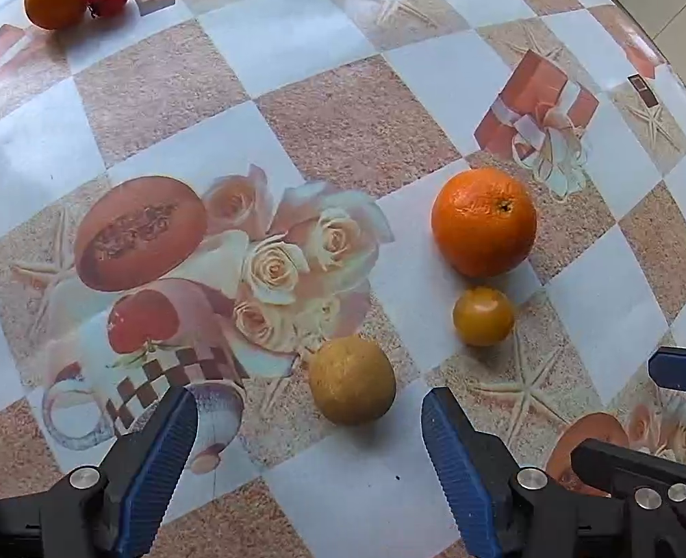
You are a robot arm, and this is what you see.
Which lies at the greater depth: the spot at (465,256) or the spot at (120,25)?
the spot at (120,25)

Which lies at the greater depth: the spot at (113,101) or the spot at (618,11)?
the spot at (618,11)

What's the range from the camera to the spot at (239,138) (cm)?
15.7 centimetres

